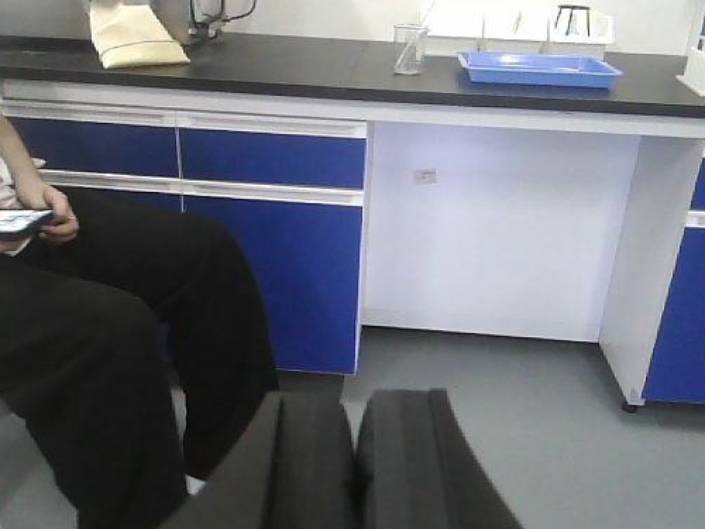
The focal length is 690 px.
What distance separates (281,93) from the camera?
4.387ft

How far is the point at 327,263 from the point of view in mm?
1491

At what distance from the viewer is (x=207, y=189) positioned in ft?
4.746

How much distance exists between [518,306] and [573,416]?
0.356 metres

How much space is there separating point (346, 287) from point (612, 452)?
68.4cm

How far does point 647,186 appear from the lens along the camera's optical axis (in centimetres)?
160.3

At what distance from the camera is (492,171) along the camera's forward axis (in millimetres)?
1742

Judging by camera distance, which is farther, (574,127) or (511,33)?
(511,33)

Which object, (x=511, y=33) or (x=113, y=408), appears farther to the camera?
(x=511, y=33)

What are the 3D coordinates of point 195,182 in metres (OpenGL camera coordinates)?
(-0.329, 0.171, -1.443)

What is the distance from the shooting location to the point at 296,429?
3.85 inches

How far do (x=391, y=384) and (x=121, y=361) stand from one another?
910mm

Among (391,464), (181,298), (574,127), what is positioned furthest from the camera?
(574,127)

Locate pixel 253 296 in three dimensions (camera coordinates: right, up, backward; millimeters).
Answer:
(-177, -57, -1221)

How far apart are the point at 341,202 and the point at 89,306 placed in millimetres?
651

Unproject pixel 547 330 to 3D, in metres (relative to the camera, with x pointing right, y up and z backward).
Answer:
(0.534, -0.182, -1.903)

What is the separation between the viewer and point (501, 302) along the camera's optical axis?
188.2cm

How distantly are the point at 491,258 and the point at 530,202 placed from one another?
0.594 feet

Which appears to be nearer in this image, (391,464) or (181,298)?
(391,464)

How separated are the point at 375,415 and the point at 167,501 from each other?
99.3 centimetres

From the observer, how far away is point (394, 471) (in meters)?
0.086

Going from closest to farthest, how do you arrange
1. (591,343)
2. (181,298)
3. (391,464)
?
(391,464) → (181,298) → (591,343)

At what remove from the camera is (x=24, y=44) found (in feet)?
5.015
